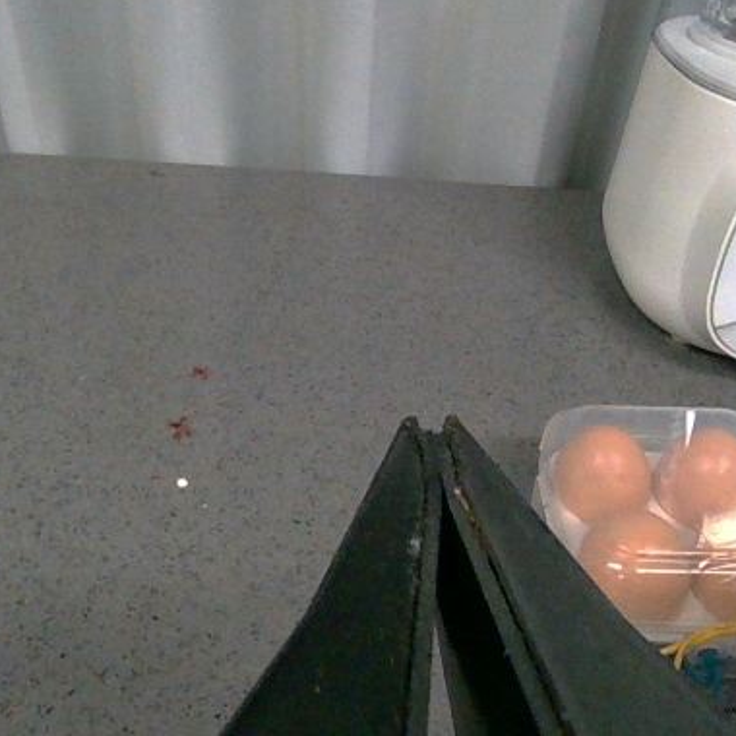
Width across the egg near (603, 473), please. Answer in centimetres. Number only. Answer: 4.1
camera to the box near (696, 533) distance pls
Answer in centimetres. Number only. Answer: 30.4
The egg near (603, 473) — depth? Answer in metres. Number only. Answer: 0.324
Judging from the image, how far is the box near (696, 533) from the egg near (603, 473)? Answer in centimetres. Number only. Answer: 4.1
